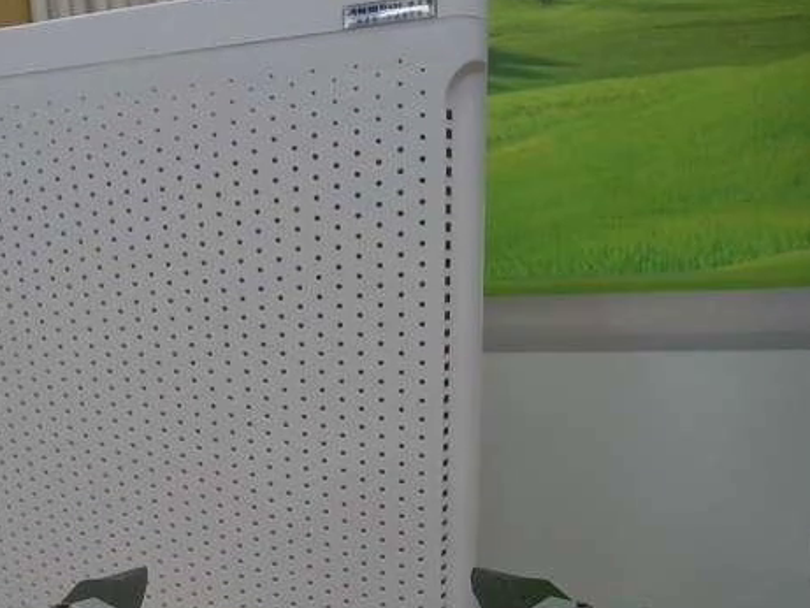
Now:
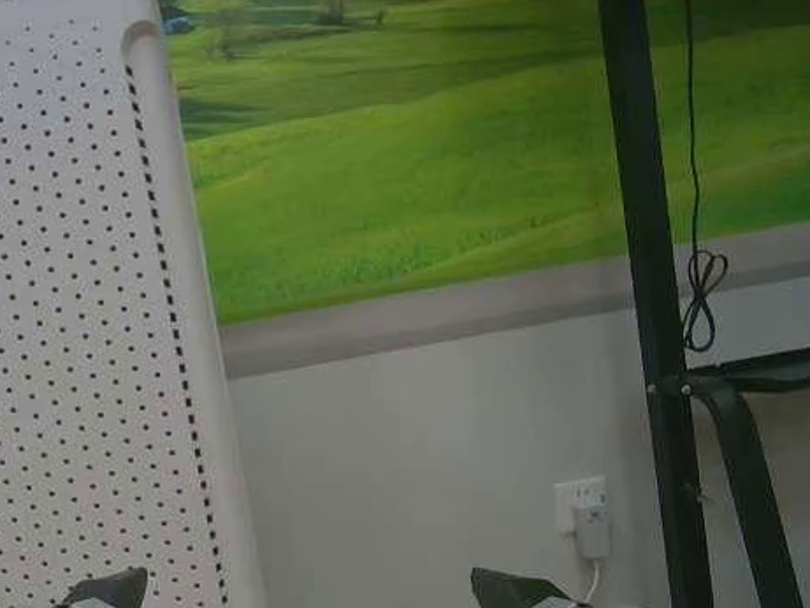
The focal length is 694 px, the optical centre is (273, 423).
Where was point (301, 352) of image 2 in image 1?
[555, 336]
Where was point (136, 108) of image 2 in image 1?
[449, 146]
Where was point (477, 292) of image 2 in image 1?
[781, 301]
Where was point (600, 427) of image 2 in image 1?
out of view
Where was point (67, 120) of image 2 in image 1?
[378, 153]
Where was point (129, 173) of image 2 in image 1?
[430, 221]
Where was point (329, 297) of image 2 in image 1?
[600, 284]
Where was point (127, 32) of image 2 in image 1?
[454, 77]
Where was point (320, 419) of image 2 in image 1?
[561, 407]
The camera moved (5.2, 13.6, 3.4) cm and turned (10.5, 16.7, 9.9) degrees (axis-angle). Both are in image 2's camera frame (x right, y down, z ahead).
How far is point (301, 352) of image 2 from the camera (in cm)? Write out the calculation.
Same point in image 1: (555, 336)
Lens distortion: small
Without the rotation = (555, 336) rotated by (-10.5, -16.7, -9.9) degrees = (331, 439)
Shift in y = 439 - 352 = 87 px
Pixels from centre = 439 - 423 = 16 px
Depth = (focal length * move down - pixels from centre * move ahead) / shift = (694 * 13.6 - 16 * 3.4) / 87 = (9438.4 - 54.4) / 87 = 9384 / 87 = 107.9 cm
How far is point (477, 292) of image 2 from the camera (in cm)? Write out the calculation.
Same point in image 1: (781, 301)
Lens distortion: small
Without the rotation = (781, 301) rotated by (-10.5, -16.7, -9.9) degrees = (499, 382)
Shift in y = 382 - 292 = 90 px
Pixels from centre = 382 - 423 = -41 px
Depth = (focal length * move down - pixels from centre * move ahead) / shift = (694 * 13.6 - (-41) * 3.4) / 90 = (9438.4 - (-139.4)) / 90 = 9577.8 / 90 = 106.4 cm
